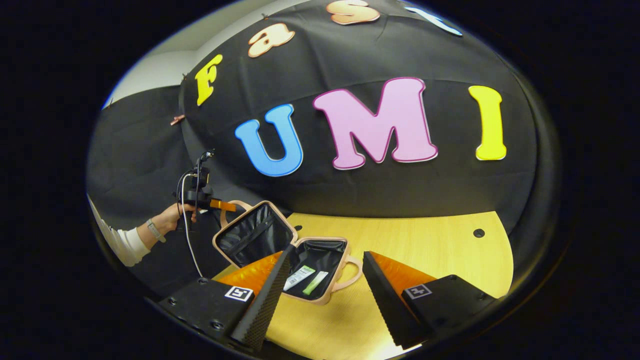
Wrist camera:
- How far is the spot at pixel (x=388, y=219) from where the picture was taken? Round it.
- 0.68 meters
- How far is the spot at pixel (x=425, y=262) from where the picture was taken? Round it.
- 0.39 meters
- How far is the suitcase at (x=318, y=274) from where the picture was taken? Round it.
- 0.47 meters
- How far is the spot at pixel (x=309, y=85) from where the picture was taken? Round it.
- 0.45 meters
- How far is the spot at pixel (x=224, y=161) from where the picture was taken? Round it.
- 0.78 meters
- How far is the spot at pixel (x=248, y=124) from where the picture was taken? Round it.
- 0.60 meters
